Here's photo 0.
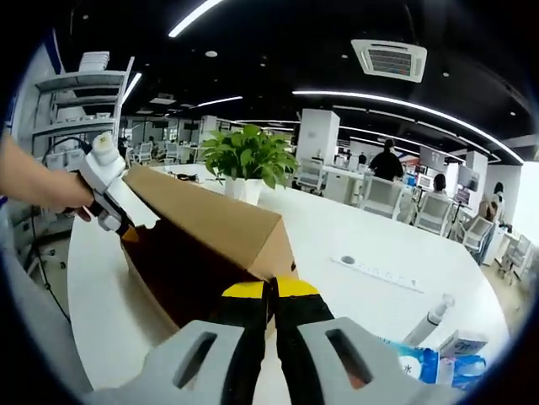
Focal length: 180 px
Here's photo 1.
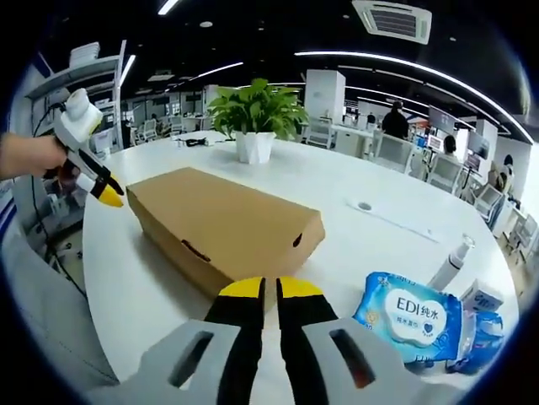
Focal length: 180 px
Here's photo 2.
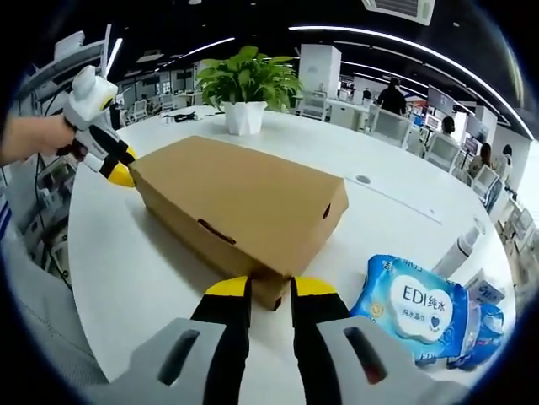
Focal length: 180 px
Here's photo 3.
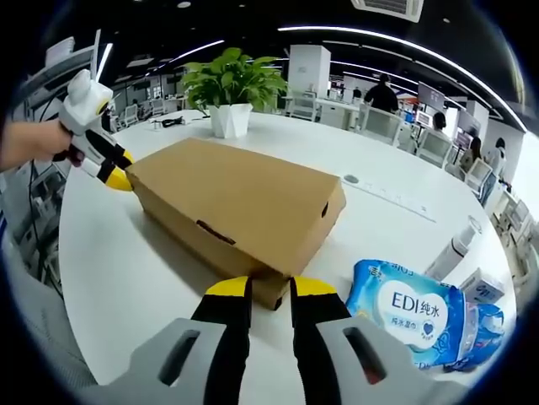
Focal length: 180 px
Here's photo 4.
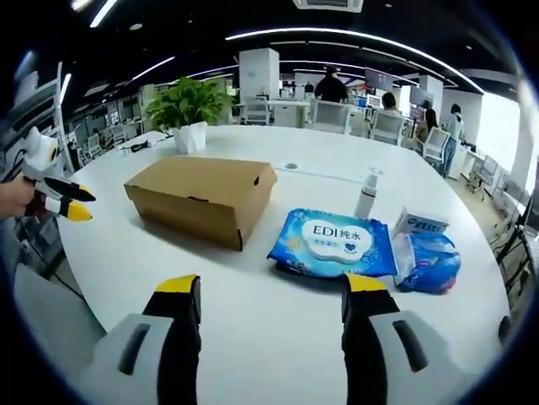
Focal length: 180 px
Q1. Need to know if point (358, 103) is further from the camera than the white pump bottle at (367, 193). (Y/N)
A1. Y

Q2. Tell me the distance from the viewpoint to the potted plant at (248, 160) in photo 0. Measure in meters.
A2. 0.56 m

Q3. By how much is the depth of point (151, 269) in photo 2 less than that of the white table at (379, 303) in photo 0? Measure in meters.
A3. 0.09 m

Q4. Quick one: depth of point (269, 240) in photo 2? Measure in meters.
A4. 0.12 m

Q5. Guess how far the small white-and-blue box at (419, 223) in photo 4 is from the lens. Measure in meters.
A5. 0.24 m

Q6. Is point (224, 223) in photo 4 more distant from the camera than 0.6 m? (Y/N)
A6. N

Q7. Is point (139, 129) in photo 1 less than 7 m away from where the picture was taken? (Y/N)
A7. Y

